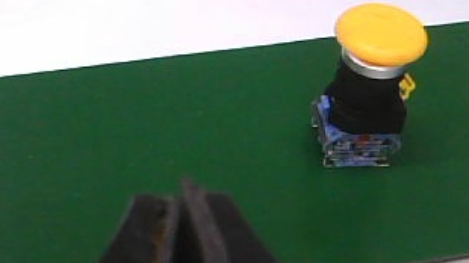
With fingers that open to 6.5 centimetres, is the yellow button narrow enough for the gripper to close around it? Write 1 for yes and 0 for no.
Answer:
1
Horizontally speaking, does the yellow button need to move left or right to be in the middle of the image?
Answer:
Left
